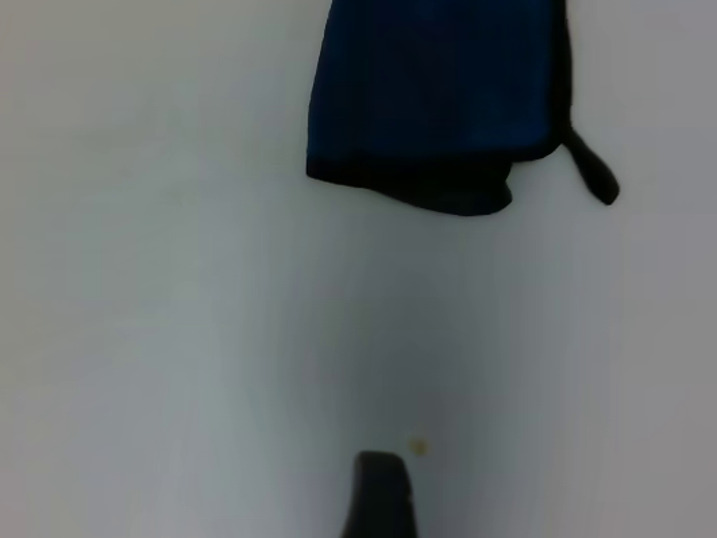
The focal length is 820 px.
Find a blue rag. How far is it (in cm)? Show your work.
Location: (442, 88)
Edges: (315, 84), (571, 84)
Apparent size = 571 - 315 = 256 px
Real size ≈ 12.5 cm
Depth = focal length · real size / apparent size = 820 · 12.5 / 256 = 40.0 cm
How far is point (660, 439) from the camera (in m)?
0.390
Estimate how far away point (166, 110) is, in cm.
39.8
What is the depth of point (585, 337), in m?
0.394
